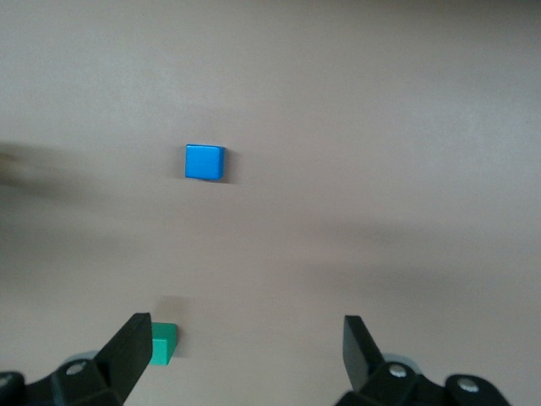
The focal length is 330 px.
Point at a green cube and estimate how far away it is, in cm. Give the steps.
Location: (164, 331)
Opposite edges: (162, 364), (165, 323)
Size in the image = sqrt((165 - 162)^2 + (364 - 323)^2) = 41 px
Real size ≈ 6.6 cm
Distance from the camera = focal length * real size / size in the image = 330 * 6.6 / 41 = 53.1 cm
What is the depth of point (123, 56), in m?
0.50
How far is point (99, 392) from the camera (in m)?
0.09
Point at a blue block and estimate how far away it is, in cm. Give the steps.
Location: (205, 160)
Opposite edges: (185, 161), (223, 163)
Size in the image = sqrt((223 - 185)^2 + (163 - 161)^2) = 38 px
Real size ≈ 5.5 cm
Distance from the camera = focal length * real size / size in the image = 330 * 5.5 / 38 = 47.8 cm
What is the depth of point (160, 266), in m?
0.56
